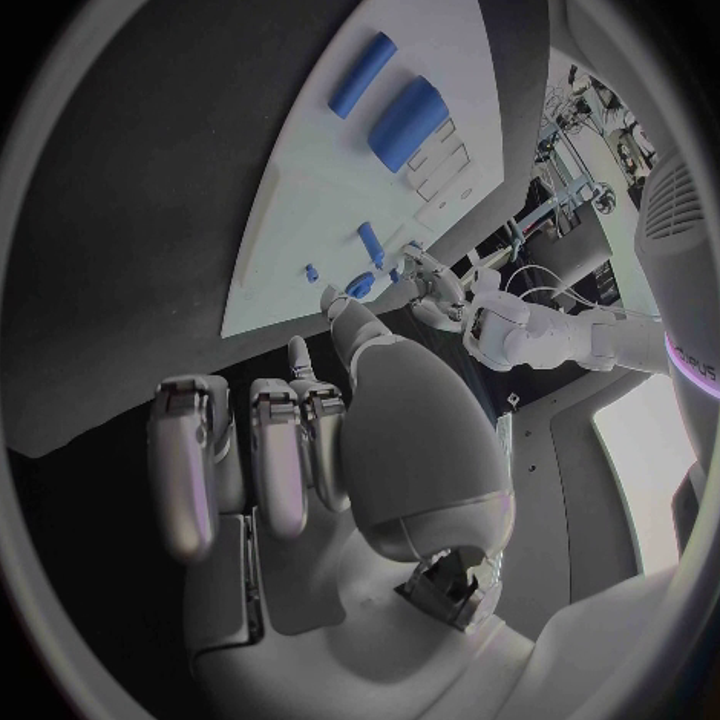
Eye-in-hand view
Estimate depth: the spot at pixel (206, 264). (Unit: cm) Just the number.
15
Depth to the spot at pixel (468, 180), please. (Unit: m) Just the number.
0.23
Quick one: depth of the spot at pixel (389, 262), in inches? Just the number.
15
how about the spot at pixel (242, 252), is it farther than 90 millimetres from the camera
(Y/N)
Y
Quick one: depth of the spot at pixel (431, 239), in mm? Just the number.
376
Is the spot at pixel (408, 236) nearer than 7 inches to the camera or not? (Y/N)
N
